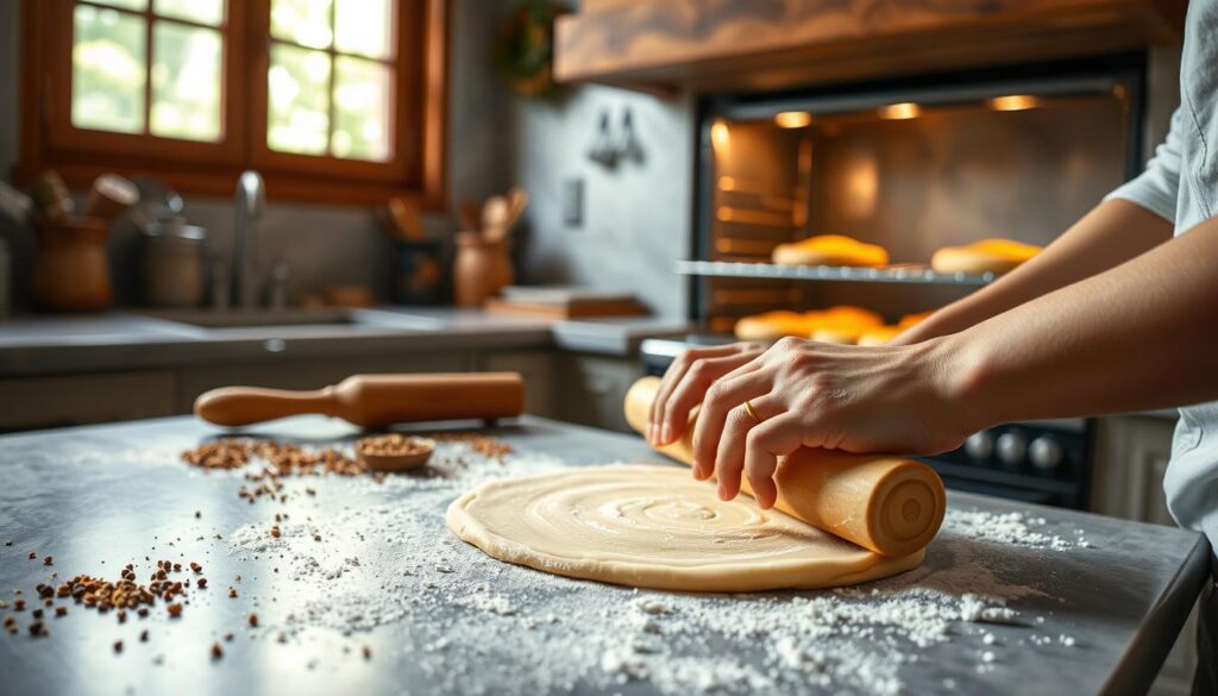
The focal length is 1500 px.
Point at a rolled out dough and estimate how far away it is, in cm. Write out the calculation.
Pixel: (658, 534)
Opposite edges: (450, 505), (914, 566)
Size in pixels = √((914 - 450)² + (566 - 505)²) = 468 px
Physical size ≈ 34.7 cm
Distance from the camera = focal length × physical size / size in pixels = 1500 × 34.7 / 468 = 111.2 cm
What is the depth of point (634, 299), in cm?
245.6
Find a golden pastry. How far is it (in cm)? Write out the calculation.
Pixel: (829, 252)
Opposite edges: (773, 251), (886, 252)
Size in pixels = √((886 - 773)² + (252 - 251)²) = 113 px
Physical size ≈ 15.5 cm
Distance from the camera = focal length × physical size / size in pixels = 1500 × 15.5 / 113 = 205.8 cm
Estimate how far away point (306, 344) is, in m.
1.94
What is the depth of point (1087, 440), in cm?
172.2
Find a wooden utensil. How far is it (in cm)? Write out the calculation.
Pixel: (372, 399)
Opposite edges: (195, 406), (523, 394)
Size in pixels = √((523 - 195)² + (406 - 394)²) = 328 px
Physical size ≈ 30.7 cm
Distance from the camera = focal length × physical size / size in pixels = 1500 × 30.7 / 328 = 140.4 cm
